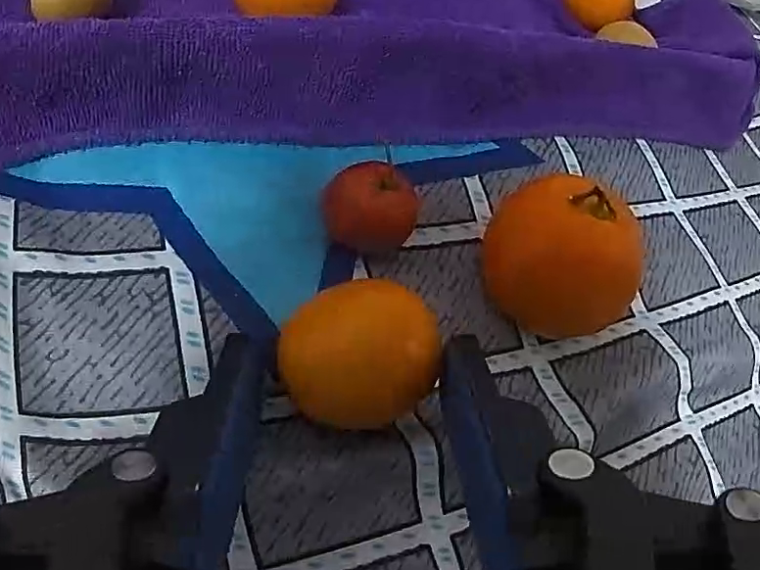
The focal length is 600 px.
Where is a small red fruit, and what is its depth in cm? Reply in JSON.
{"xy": [370, 207], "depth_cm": 14.1}
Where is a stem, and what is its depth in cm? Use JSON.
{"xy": [596, 204], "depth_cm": 13.6}
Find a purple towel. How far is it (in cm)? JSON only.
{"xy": [262, 87], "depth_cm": 14.4}
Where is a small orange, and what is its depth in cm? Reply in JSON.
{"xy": [360, 354], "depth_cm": 10.9}
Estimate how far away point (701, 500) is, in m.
0.129
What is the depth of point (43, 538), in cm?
6.2
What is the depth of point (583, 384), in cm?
14.5
